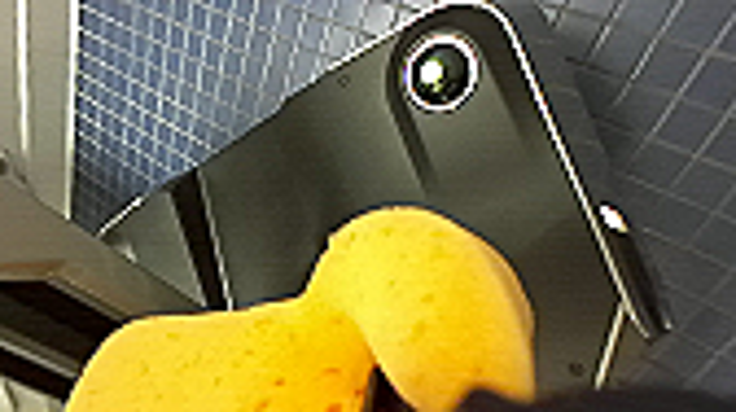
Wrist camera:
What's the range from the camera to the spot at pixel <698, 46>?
Approximately 16.2 inches.
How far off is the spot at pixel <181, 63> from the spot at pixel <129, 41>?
The distance is about 6.8 inches.
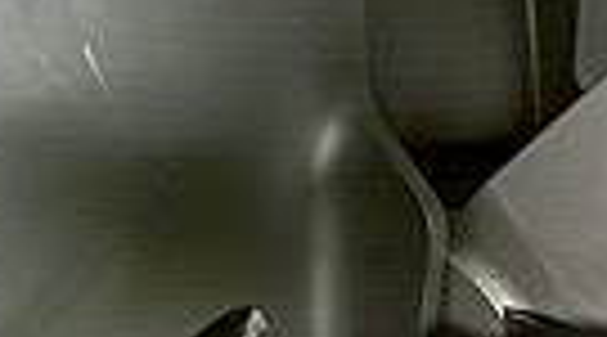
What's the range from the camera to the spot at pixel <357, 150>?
Approximately 7.3 inches.
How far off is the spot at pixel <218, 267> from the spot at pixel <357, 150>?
The distance is about 3.2 inches.
